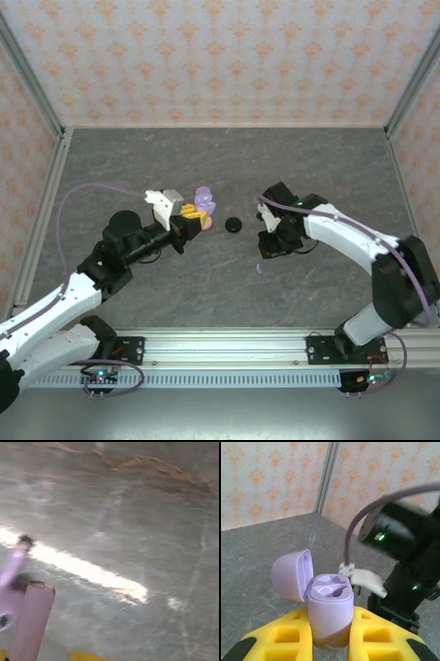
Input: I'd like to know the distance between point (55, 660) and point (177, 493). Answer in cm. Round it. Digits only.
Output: 8
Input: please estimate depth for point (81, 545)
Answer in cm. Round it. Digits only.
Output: 15
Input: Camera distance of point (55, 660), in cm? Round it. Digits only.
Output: 17
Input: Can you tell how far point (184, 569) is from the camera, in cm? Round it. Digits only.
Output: 15
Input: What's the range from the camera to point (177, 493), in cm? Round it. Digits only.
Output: 14
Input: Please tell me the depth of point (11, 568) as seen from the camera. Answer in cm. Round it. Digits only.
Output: 15
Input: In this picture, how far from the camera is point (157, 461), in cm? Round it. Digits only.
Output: 13
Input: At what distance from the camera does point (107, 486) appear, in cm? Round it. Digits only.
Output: 14
